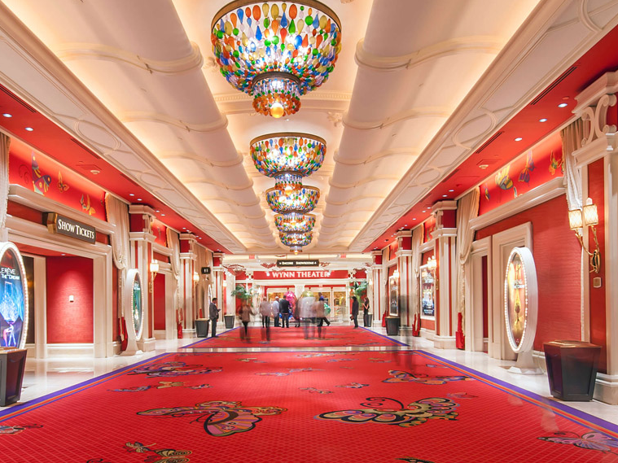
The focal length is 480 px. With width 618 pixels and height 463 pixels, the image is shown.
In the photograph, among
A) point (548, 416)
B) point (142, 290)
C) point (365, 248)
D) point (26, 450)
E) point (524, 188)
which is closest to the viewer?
point (26, 450)

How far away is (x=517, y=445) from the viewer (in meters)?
3.48

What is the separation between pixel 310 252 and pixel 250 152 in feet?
44.7

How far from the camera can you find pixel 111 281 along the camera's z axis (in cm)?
975

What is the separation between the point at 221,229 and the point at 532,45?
12.0 metres

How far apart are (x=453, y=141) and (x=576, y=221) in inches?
87.0

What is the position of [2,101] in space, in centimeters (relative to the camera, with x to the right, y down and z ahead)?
(-345, -140, 557)

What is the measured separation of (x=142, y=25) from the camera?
4.62 meters

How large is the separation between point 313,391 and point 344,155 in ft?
14.4

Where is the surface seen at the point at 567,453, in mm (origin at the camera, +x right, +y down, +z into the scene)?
(1817, 1590, 3292)

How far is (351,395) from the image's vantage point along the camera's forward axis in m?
5.45

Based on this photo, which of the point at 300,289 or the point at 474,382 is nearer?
the point at 474,382

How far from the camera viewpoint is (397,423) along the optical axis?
13.5 ft

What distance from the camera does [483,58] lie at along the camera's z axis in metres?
6.12

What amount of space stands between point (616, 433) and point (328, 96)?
18.9 feet

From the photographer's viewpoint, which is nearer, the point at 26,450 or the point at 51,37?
the point at 26,450

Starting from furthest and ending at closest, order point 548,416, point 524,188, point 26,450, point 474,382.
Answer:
1. point 524,188
2. point 474,382
3. point 548,416
4. point 26,450

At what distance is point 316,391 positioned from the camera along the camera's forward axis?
5.68 meters

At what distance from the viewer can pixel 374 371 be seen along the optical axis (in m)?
7.45

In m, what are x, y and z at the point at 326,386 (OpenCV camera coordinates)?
(0.21, 2.04, 6.03)

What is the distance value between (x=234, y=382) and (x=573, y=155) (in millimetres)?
5107

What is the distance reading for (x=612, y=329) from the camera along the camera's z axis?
16.7 feet

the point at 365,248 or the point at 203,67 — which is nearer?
the point at 203,67
